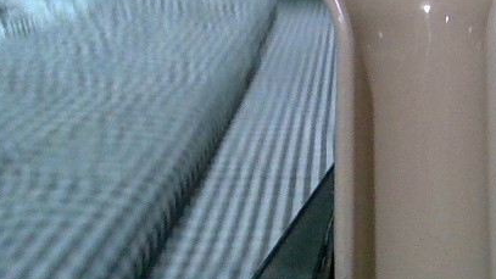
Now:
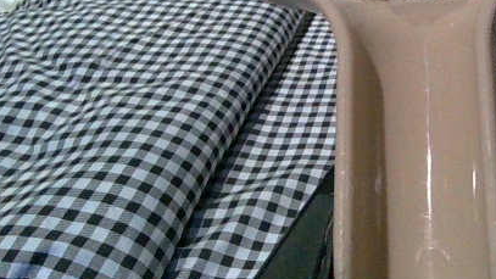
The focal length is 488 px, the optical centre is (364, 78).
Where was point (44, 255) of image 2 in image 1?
out of view
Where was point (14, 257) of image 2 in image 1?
out of view
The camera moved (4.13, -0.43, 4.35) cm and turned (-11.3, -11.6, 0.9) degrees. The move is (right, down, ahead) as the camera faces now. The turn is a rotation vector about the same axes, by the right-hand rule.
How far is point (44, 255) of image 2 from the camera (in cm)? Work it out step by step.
Same point in image 1: out of view, so can't triangulate
Depth by eye: about 36.8 cm
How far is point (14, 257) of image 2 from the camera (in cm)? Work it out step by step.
Same point in image 1: out of view, so can't triangulate
Depth by eye: about 36.2 cm
